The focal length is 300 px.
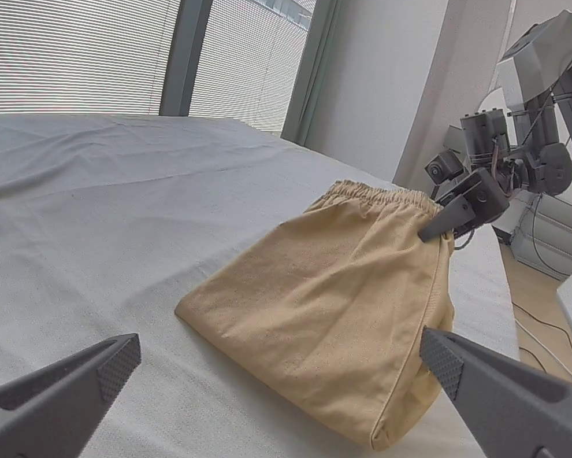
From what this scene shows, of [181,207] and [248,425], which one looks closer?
[248,425]

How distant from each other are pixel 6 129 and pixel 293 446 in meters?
0.983

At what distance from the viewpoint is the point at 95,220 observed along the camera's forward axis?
0.416m

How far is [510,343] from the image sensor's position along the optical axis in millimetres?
428

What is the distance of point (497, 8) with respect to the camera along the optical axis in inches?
70.38

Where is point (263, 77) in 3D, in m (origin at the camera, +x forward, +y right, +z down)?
(1.765, -0.140, -0.970)

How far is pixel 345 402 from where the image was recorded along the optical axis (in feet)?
0.698

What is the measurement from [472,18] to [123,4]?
8.682 ft

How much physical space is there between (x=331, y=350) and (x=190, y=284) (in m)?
0.208

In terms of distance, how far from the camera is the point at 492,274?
65.8cm

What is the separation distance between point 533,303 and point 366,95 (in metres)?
1.748

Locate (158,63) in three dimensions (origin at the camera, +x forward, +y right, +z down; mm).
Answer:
(1264, -639, -811)

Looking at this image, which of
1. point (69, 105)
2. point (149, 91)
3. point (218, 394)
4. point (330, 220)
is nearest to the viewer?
point (218, 394)

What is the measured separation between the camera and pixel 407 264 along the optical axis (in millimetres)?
254

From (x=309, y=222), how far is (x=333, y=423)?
193 mm

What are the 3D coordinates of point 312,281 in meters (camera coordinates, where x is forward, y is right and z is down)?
(0.284, 0.025, 0.050)

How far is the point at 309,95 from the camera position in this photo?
2038mm

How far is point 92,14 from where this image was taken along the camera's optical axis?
859 mm

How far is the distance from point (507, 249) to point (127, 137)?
2.783 m

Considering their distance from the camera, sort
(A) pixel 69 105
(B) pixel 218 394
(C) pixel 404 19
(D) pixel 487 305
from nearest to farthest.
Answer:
(B) pixel 218 394 → (D) pixel 487 305 → (A) pixel 69 105 → (C) pixel 404 19

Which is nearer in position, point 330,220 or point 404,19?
point 330,220

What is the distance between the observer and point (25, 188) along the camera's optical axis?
1.343 ft

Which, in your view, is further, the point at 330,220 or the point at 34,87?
the point at 34,87
